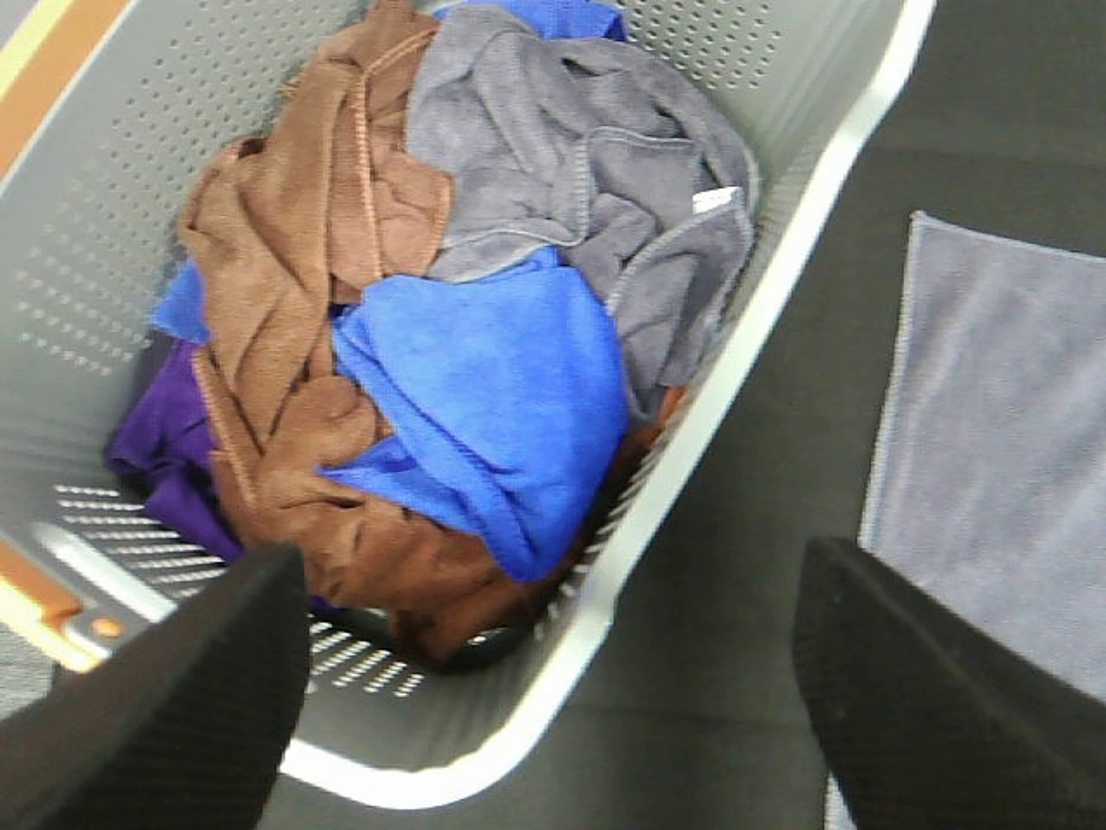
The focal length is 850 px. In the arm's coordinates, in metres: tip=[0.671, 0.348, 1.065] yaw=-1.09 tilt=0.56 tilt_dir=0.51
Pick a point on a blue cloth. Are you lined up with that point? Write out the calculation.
Blue cloth: pixel (493, 372)
Going straight down, the gripper lands at: (545, 561)
Offset right in the image ≈ -0.025 m
Offset up in the image ≈ 0.088 m
Image right, in the arm's axes = (cos(yaw), sin(yaw)) = (cos(-1.09), sin(-1.09)) = (0.462, -0.887)
Image up, in the arm's axes = (-sin(yaw), cos(yaw)) = (0.887, 0.462)
Move = offset right · image right + offset up · image up = -0.025 · (0.462, -0.887) + 0.088 · (0.887, 0.462) = (0.067, 0.063) m
Goal = tip + move = (0.671, 0.348) + (0.067, 0.063) = (0.738, 0.411) m
Distance to move = √(0.067² + 0.063²) = 0.092 m
Lined up (within 0.02 m)? 0.092 ≥ 0.02, so no
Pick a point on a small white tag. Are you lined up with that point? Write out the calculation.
Small white tag: pixel (709, 199)
Going straight down, the gripper lands at: (545, 561)
Offset right in the image ≈ 0.080 m
Offset up in the image ≈ 0.178 m
Image right, in the arm's axes = (cos(yaw), sin(yaw)) = (cos(-1.09), sin(-1.09)) = (0.462, -0.887)
Image up, in the arm's axes = (-sin(yaw), cos(yaw)) = (0.887, 0.462)
Move = offset right · image right + offset up · image up = 0.080 · (0.462, -0.887) + 0.178 · (0.887, 0.462) = (0.195, 0.011) m
Goal = tip + move = (0.671, 0.348) + (0.195, 0.011) = (0.866, 0.359) m
Distance to move = √(0.195² + 0.011²) = 0.195 m
Lined up (within 0.02 m)? 0.195 ≥ 0.02, so no
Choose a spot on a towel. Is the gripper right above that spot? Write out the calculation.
Towel: pixel (578, 146)
Going straight down, the gripper lands at: (545, 561)
Offset right in the image ≈ 0.015 m
Offset up in the image ≈ 0.203 m
Image right, in the arm's axes = (cos(yaw), sin(yaw)) = (cos(-1.09), sin(-1.09)) = (0.462, -0.887)
Image up, in the arm's axes = (-sin(yaw), cos(yaw)) = (0.887, 0.462)
Move = offset right · image right + offset up · image up = 0.015 · (0.462, -0.887) + 0.203 · (0.887, 0.462) = (0.187, 0.080) m
Goal = tip + move = (0.671, 0.348) + (0.187, 0.080) = (0.858, 0.428) m
Distance to move = √(0.187² + 0.080²) = 0.203 m
Lined up (within 0.02 m)? 0.203 ≥ 0.02, so no
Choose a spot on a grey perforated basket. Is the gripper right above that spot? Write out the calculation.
Grey perforated basket: pixel (185, 76)
Going straight down, the gripper lands at: (545, 561)
Offset right in the image ≈ -0.157 m
Offset up in the image ≈ 0.205 m
Image right, in the arm's axes = (cos(yaw), sin(yaw)) = (cos(-1.09), sin(-1.09)) = (0.462, -0.887)
Image up, in the arm's axes = (-sin(yaw), cos(yaw)) = (0.887, 0.462)
Move = offset right · image right + offset up · image up = -0.157 · (0.462, -0.887) + 0.205 · (0.887, 0.462) = (0.109, 0.234) m
Goal = tip + move = (0.671, 0.348) + (0.109, 0.234) = (0.780, 0.582) m
Distance to move = √(0.109² + 0.234²) = 0.258 m
Lined up (within 0.02 m)? 0.258 ≥ 0.02, so no
